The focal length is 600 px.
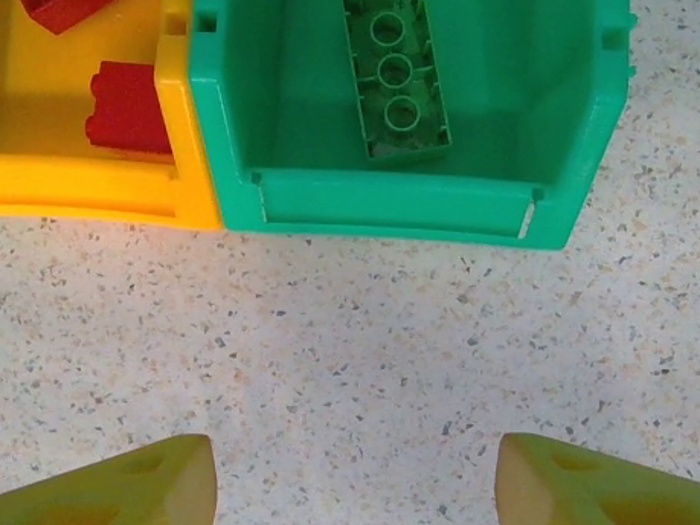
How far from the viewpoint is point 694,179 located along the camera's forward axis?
9.14 inches

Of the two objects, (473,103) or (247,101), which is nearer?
(247,101)

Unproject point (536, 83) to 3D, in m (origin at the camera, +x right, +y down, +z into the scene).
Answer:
(0.067, -0.065, 0.213)

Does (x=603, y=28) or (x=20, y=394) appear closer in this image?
(x=603, y=28)

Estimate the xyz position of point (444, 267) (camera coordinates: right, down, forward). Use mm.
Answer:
(38, 2, 241)

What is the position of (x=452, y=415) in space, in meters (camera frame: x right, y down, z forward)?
(0.041, 0.061, 0.240)

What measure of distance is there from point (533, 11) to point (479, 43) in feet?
0.08

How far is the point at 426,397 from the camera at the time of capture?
241 mm

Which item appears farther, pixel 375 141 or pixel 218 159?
pixel 375 141

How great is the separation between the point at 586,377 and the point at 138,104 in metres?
0.20

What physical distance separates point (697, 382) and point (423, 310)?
0.11m

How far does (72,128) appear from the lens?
0.25 meters

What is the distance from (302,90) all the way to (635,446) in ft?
0.63

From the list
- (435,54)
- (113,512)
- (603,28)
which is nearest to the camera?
(113,512)

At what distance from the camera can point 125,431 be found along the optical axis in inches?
9.92

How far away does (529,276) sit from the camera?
0.24 meters

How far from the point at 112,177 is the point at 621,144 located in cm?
19.3

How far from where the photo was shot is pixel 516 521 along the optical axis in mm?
85

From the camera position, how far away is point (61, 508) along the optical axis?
0.07m

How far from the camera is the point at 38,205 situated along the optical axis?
8.57 inches

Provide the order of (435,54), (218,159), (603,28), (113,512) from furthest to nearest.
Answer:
(435,54) > (218,159) > (603,28) > (113,512)

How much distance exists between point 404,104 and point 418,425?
0.412 feet

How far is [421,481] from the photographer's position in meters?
0.24
